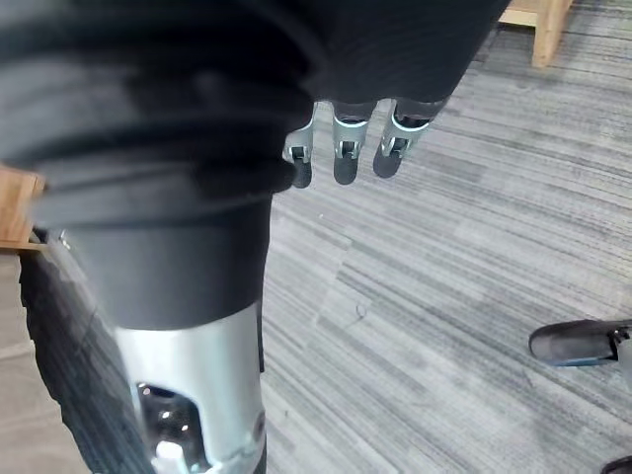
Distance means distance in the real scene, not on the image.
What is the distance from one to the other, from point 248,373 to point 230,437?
1.3 cm

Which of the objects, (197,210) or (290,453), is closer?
(197,210)

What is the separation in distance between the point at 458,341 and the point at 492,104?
47.9 cm

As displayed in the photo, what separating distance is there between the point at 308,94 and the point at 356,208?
688mm

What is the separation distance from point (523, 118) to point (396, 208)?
287 millimetres

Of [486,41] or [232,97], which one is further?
[486,41]

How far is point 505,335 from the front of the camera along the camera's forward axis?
544mm

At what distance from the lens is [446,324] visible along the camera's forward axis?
1.962ft

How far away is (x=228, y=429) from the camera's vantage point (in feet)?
0.197

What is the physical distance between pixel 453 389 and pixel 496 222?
0.334m

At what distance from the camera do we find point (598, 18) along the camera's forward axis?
516mm

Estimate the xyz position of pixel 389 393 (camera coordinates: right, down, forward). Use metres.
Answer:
(0.177, 0.314, 0.645)

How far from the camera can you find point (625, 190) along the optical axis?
0.478m

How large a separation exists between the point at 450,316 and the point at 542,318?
0.482 ft

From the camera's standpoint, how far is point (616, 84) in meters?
0.498

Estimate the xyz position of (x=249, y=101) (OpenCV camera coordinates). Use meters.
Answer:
(-0.010, -0.024, 0.049)

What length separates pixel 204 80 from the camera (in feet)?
0.145

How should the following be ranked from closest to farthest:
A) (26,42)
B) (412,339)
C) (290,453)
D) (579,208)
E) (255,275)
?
(26,42) < (255,275) < (579,208) < (412,339) < (290,453)

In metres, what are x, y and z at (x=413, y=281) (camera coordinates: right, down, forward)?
(0.227, 0.072, 0.642)

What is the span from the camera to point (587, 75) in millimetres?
522

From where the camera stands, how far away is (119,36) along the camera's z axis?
39mm

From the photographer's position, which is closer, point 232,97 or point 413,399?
point 232,97

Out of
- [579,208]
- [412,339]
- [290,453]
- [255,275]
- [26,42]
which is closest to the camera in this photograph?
[26,42]
